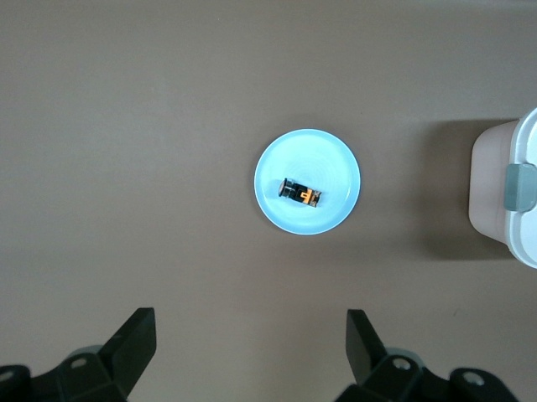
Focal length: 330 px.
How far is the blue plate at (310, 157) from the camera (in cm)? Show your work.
True span ≈ 18.7 cm
Edge pixels: (254, 181), (360, 181)
Span in pixels = 360 − 254 = 106 px
Distance from the camera = focal length × true span / span in pixels = 330 × 18.7 / 106 = 58.2 cm
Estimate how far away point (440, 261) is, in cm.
61.0
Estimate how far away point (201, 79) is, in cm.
56.6
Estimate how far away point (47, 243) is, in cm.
59.8
